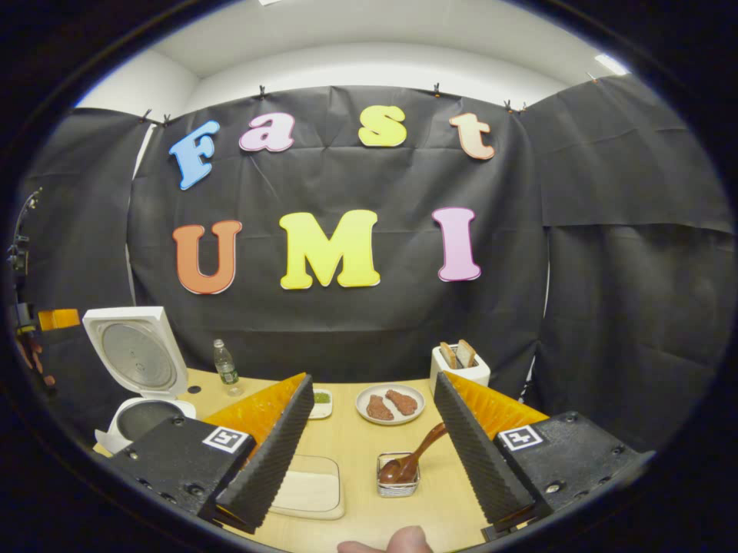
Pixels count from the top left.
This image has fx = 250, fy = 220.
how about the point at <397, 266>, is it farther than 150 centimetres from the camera no
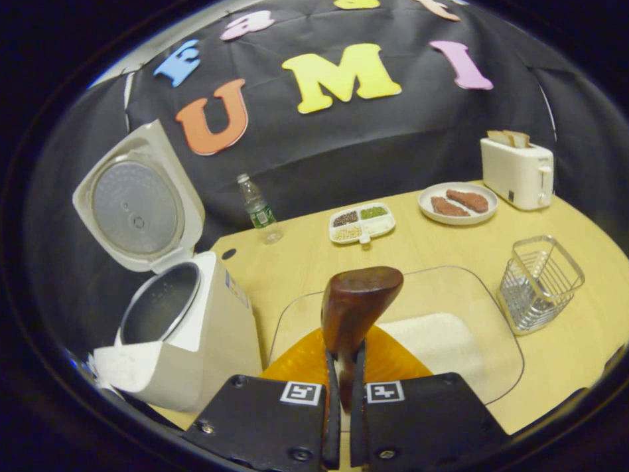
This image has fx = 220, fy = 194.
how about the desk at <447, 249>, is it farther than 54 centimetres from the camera no
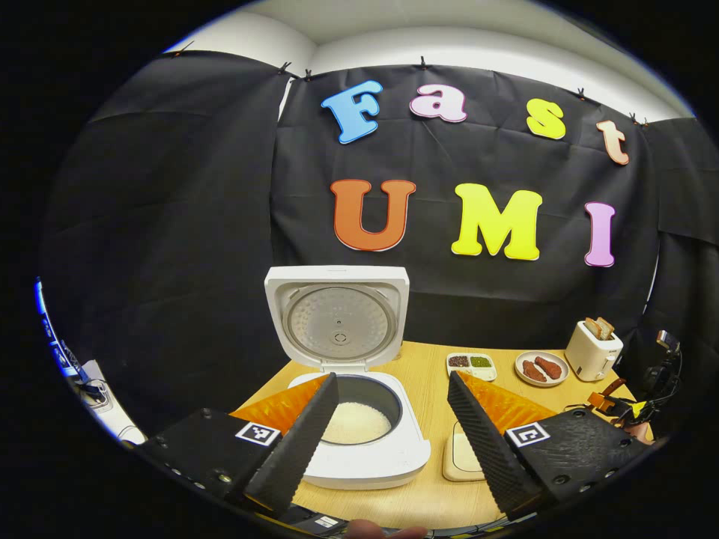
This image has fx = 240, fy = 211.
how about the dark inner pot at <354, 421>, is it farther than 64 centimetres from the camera no
